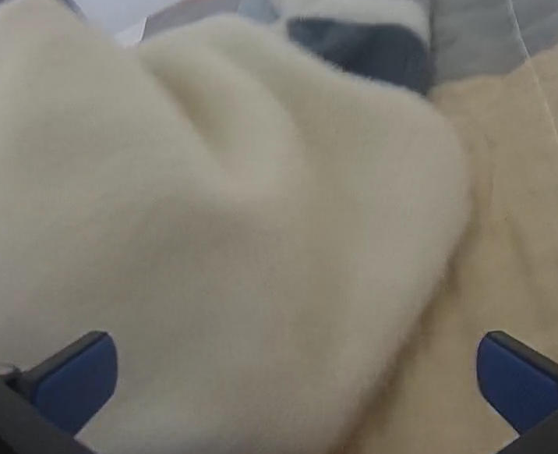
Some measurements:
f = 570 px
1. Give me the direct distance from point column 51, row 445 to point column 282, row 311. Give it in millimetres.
approximately 136 millimetres
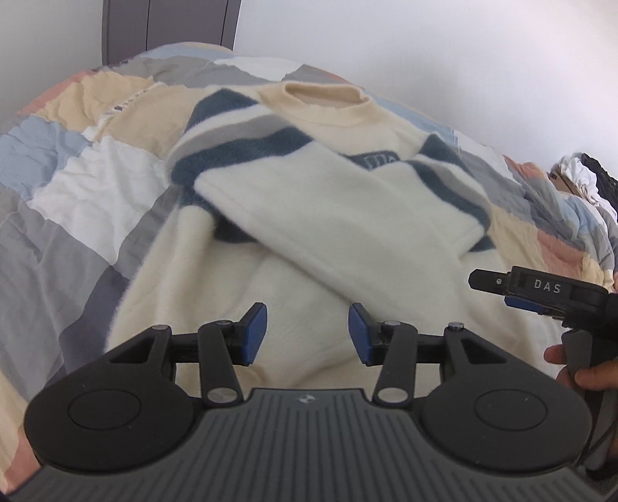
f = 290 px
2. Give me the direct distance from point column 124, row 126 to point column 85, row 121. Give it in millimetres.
approximately 99 millimetres
